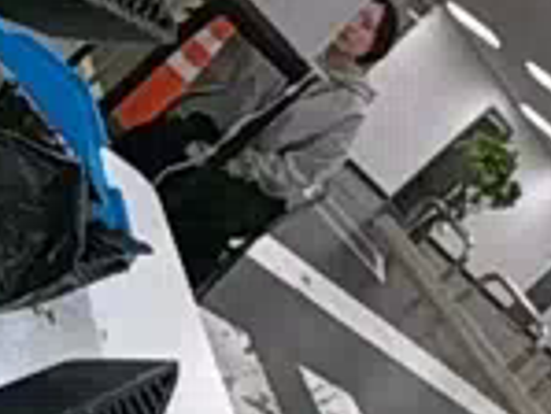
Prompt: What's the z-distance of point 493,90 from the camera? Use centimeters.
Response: 774 cm

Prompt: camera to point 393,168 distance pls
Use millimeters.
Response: 7639 mm

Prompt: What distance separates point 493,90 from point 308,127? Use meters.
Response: 5.68 m

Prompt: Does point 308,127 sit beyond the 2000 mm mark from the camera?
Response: yes

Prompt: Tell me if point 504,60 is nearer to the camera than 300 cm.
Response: no

